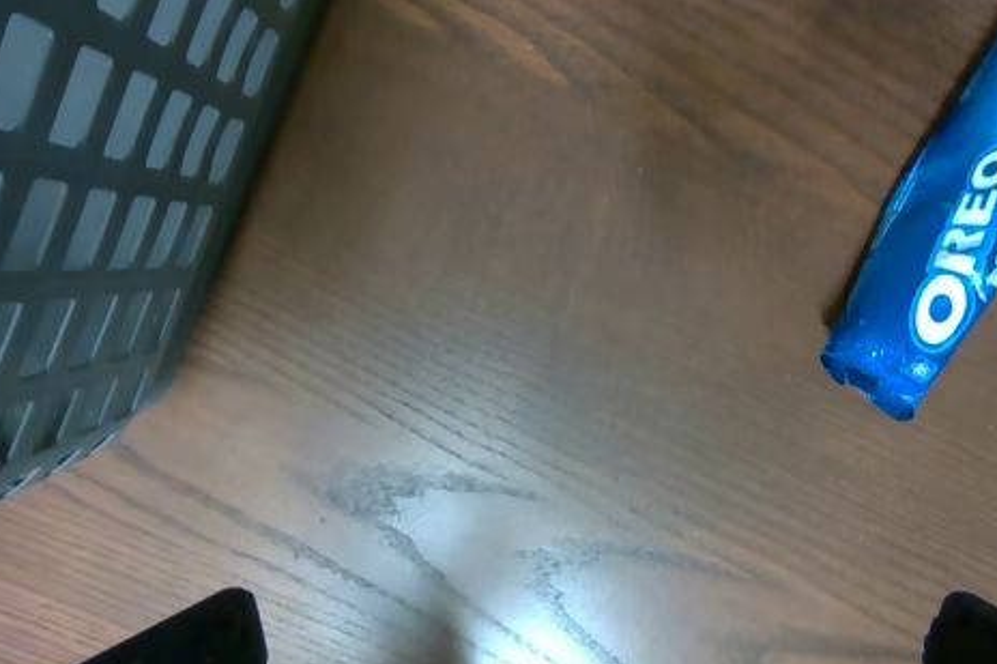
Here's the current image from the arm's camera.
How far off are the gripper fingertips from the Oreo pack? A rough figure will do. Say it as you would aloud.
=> two hundred seventy-six millimetres
